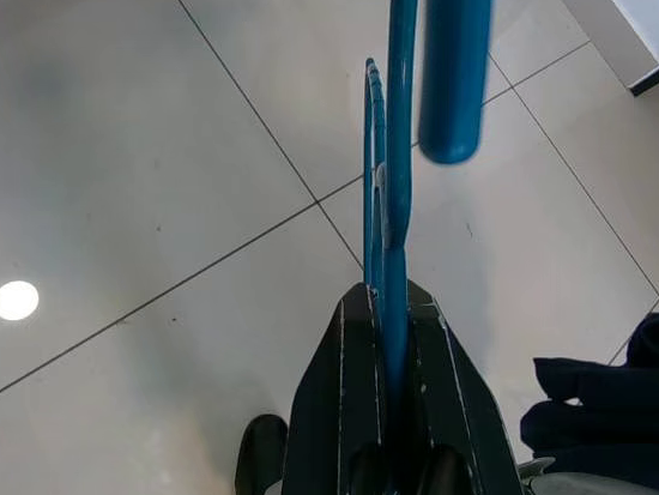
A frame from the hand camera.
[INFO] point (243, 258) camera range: 79.3 cm
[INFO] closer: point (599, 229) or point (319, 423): Point (319, 423)
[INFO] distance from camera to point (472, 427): 6.8 cm
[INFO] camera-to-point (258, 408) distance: 74.3 cm
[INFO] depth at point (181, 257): 76.3 cm
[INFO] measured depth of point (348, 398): 7.1 cm
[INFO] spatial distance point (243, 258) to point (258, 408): 22.9 cm
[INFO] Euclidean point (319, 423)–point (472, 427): 2.1 cm
